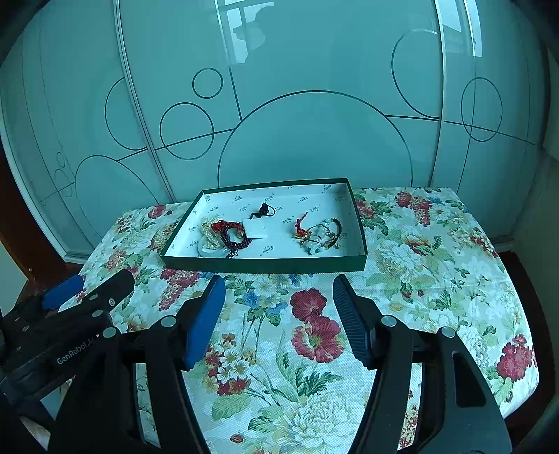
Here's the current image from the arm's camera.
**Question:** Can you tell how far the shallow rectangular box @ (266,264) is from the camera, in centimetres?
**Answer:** 30.1 cm

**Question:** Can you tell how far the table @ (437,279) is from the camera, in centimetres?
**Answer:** 25.1 cm

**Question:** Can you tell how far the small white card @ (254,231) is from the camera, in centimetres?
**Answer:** 38.5 cm

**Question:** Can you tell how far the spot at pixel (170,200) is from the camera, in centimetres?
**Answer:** 58.4 cm

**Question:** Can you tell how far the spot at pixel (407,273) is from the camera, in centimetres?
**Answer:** 27.3 cm

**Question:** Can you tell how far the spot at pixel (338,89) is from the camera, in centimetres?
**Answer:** 36.0 cm

